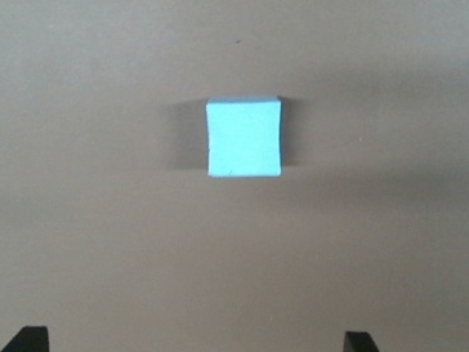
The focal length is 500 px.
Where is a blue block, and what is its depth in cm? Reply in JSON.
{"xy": [242, 123], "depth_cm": 39.6}
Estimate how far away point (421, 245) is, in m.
0.475
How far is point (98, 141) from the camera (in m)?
0.465
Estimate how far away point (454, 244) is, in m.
0.473
